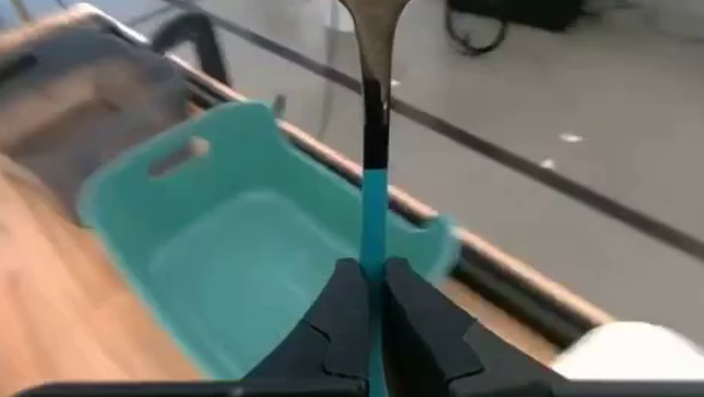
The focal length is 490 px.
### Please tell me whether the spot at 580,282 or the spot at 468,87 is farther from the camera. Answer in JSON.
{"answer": "spot at 468,87"}

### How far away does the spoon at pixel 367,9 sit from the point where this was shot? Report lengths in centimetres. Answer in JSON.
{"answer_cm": 9.8}

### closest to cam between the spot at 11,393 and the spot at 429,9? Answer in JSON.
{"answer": "spot at 11,393"}

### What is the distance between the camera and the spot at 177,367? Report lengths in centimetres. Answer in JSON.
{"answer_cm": 29.6}

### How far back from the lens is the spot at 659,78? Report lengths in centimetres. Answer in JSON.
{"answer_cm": 195.5}

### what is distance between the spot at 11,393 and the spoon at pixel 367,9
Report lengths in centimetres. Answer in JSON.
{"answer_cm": 32.4}

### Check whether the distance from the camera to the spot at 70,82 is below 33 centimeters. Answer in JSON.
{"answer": false}

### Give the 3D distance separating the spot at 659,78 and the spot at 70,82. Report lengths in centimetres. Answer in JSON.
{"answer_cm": 212.5}

